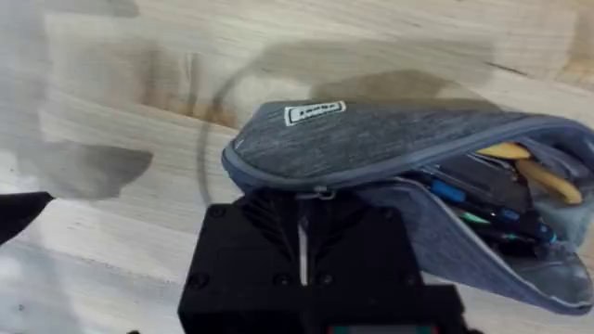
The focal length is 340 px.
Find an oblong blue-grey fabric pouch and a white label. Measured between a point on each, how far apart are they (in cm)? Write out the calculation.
Oblong blue-grey fabric pouch: at (312, 147), depth ≈ 18.4 cm
White label: at (298, 114), depth ≈ 20.0 cm
Offset in the image plane ≈ 2.2 cm
Depth offset = 20.0 - 18.4 = 1.6 cm
Straight-line distance = √(offset in the image plane² + depth offset²) = √(2.2² + 1.6²) = 2.7 cm
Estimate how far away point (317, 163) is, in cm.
17.7
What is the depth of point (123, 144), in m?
0.259
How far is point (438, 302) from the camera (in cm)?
10.3
